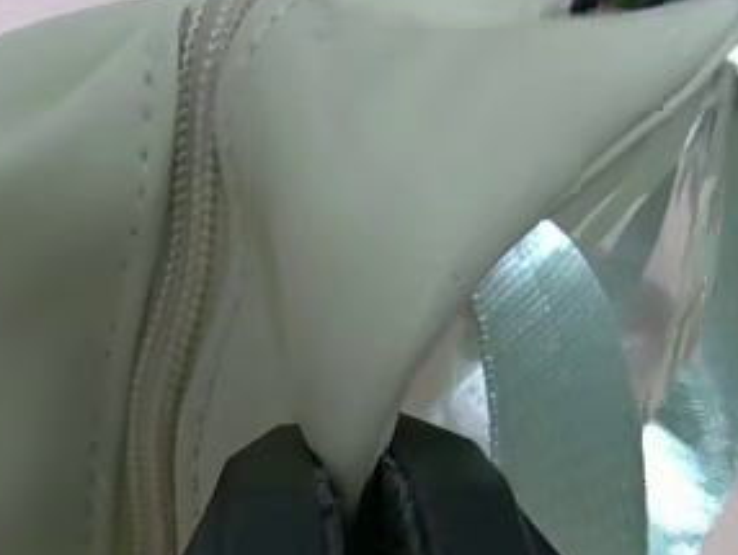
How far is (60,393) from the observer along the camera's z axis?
0.377ft

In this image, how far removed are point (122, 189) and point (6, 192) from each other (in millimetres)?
13

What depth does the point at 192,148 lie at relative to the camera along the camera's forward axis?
0.109m

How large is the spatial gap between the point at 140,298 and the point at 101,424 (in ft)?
0.053

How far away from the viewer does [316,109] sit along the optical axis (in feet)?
0.342

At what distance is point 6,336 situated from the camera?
4.43 inches

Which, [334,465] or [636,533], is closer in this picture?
[334,465]

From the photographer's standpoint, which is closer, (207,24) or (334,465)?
(334,465)

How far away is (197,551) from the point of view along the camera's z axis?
0.069 metres

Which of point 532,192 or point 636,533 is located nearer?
point 532,192

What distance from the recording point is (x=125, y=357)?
0.114 meters

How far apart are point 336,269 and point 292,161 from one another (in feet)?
0.049

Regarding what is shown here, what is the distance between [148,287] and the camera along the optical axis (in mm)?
112

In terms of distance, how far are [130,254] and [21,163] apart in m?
0.015

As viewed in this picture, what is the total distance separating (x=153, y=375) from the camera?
114 millimetres

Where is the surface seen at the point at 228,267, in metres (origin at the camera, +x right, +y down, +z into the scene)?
(-0.015, -0.001, 0.109)

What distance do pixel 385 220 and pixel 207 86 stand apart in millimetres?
30

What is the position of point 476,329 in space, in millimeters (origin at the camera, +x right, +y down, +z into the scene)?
(11, 5, 108)

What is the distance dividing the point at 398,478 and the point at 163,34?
0.061m

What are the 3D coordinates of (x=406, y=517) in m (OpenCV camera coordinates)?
(0.003, 0.017, 0.072)

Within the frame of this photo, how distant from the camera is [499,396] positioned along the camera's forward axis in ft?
0.372
